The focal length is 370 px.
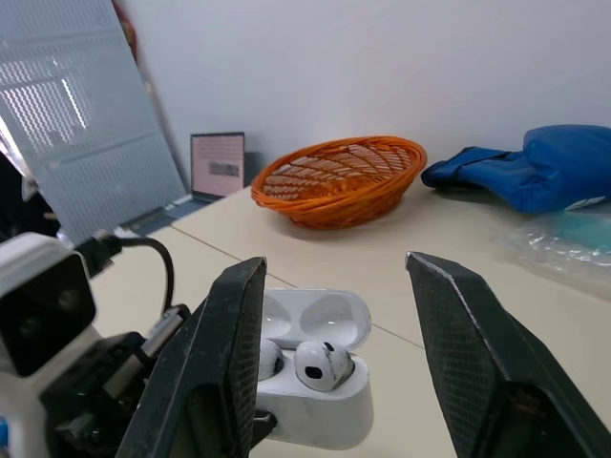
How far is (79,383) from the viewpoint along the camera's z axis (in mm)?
157

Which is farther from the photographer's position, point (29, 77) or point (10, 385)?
point (29, 77)

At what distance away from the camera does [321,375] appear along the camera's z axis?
141mm

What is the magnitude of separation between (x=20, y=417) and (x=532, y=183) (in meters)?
0.497

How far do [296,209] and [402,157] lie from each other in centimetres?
22.4

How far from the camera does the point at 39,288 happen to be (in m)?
0.153

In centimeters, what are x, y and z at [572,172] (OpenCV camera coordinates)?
(29.0, -6.3, 40.2)

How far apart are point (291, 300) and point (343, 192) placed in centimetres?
51.2

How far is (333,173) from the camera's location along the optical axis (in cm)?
71.6

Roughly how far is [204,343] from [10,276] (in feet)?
0.432

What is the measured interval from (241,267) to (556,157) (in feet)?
1.467

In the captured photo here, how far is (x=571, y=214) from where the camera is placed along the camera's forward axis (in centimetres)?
43.1

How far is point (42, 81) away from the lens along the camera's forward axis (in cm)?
122.0

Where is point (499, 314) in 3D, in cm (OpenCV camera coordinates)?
(3.5, 1.5, 6.7)

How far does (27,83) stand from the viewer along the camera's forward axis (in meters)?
1.199

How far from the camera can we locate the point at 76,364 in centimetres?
16.7

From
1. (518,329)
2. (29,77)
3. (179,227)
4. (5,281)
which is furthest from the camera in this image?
(29,77)

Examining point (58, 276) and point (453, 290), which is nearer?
point (453, 290)

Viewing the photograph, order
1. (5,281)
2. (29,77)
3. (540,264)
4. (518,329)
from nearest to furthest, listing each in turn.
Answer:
(518,329) → (5,281) → (540,264) → (29,77)

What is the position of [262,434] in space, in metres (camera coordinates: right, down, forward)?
(-0.019, 0.087, 0.156)

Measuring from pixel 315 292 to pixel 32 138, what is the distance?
147.8 cm

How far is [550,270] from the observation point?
39.5cm

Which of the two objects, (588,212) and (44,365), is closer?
(44,365)
